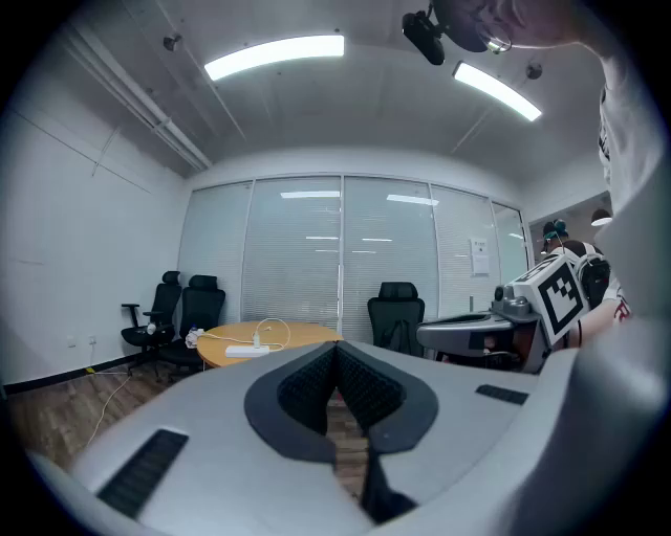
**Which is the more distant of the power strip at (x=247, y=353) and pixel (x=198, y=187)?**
Pixel (x=198, y=187).

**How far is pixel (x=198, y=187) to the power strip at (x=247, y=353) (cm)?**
236.8 cm.

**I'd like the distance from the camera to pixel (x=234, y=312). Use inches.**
60.8 in.

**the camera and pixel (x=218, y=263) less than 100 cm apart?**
No.

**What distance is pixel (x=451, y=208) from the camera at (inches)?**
63.5 in.

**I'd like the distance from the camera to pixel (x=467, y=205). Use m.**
1.615 m.

